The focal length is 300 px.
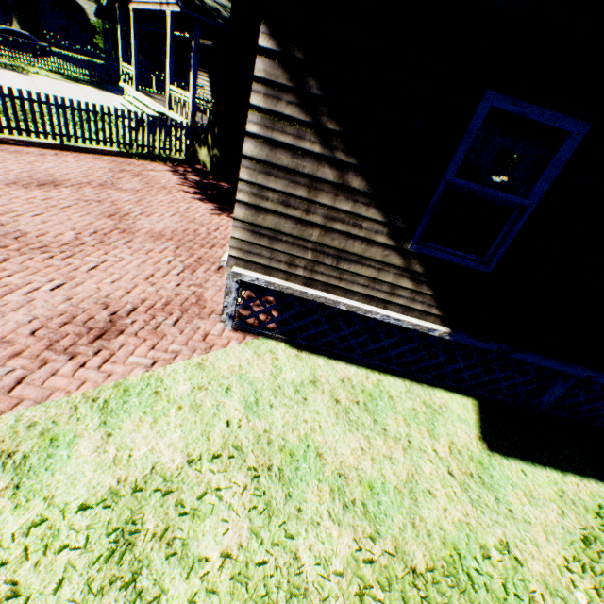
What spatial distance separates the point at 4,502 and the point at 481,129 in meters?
14.9

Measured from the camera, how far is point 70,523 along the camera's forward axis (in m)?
2.30

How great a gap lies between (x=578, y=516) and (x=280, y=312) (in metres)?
4.58

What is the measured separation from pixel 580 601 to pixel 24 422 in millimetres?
5329

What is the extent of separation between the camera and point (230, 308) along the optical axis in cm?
431

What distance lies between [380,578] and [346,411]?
163cm

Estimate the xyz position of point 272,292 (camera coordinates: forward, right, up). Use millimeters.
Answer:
(4188, -412, 137)

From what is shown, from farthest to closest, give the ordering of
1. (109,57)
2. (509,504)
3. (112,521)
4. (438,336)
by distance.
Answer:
(109,57) > (438,336) > (509,504) > (112,521)

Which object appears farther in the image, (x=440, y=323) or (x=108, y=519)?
(x=440, y=323)

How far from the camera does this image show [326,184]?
3.29 metres

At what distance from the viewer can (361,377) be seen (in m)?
4.46

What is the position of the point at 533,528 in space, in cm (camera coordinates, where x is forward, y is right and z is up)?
(326, 250, -244)

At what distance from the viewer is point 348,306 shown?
3.96m

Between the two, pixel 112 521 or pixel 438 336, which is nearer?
pixel 112 521

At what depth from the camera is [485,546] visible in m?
2.95

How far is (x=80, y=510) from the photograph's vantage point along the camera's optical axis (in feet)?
7.77

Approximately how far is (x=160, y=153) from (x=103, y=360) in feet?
33.9

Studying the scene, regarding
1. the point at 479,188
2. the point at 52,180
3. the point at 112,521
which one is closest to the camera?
the point at 112,521

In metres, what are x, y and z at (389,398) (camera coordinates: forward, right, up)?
(4.25, 1.23, -1.36)

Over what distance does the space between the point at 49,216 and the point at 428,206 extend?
6.73 metres

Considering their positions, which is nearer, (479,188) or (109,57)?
(479,188)

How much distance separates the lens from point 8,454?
2553 mm

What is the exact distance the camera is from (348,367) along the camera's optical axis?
4.56 m
